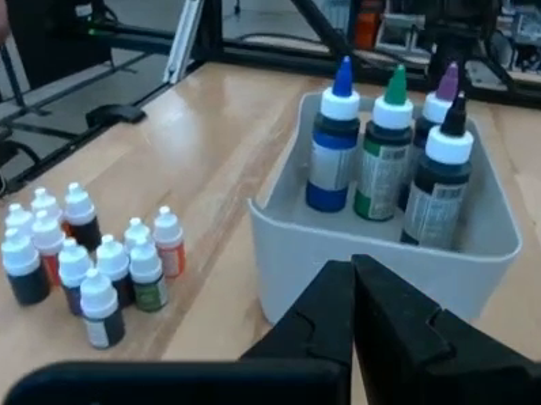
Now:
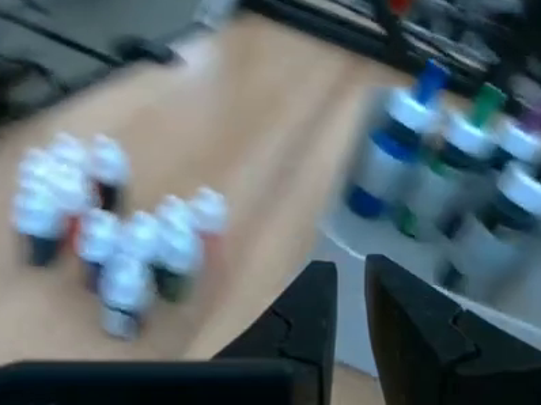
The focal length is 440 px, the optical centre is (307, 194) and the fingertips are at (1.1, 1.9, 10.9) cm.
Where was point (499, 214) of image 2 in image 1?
[433, 175]
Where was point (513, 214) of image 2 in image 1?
[443, 171]
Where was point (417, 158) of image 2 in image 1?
[358, 146]
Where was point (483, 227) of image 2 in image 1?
[422, 191]
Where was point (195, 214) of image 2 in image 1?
[153, 230]
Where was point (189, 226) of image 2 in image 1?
[152, 242]
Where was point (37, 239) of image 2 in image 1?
[26, 278]
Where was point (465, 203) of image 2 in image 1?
[406, 174]
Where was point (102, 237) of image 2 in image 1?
[74, 261]
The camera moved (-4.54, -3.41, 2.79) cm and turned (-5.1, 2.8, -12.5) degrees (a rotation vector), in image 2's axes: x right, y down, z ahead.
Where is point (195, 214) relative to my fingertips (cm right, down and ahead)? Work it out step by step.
Match in image 1: (153, 230)
Lens distortion: small
Corrected for the turn = (153, 230) rotated by (5.1, -2.8, 12.5) degrees = (129, 154)
Parallax in x = 129 - 195 = -66 px
Pixels from centre = 129 - 307 = -178 px
Depth = (focal length * move right - pixels from centre * move ahead) / parallax = (440 * (-4.54) - (-178) * 2.79) / (-66) = (-1997.6 - (-496.62)) / (-66) = -1500.98 / (-66) = 22.7 cm
Right of the camera = (x - centre x) * depth / focal length = (195 - 307) * 22.7 / 440 = -5.8 cm
Down from the camera = (y - centre y) * depth / focal length = (214 - 194) * 22.7 / 440 = 1.0 cm
Offset = (right, down, depth) - fingertips = (-5.8, 1.0, 22.7) - (1.1, 1.9, 10.9) = (-6.9, -0.9, 11.8) cm
Between the fingers? no
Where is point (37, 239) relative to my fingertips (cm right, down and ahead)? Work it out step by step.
Match in image 1: (26, 278)
Lens distortion: small
Corrected for the turn = (26, 278) rotated by (5.1, -2.8, 12.5) degrees = (-11, 174)
Parallax in y = 174 - 239 = -65 px
Pixels from centre = 174 - 194 = -20 px
Depth = (focal length * move down - pixels from centre * move ahead) / parallax = (440 * (-3.41) - (-20) * 2.79) / (-65) = (-1500.4 - (-55.8)) / (-65) = -1444.6 / (-65) = 22.2 cm
Right of the camera: about -13.8 cm
Down from the camera: about 2.3 cm
Offset = (right, down, depth) - fingertips = (-13.8, 2.3, 22.2) - (1.1, 1.9, 10.9) = (-14.9, 0.4, 11.3) cm
Between the fingers? no
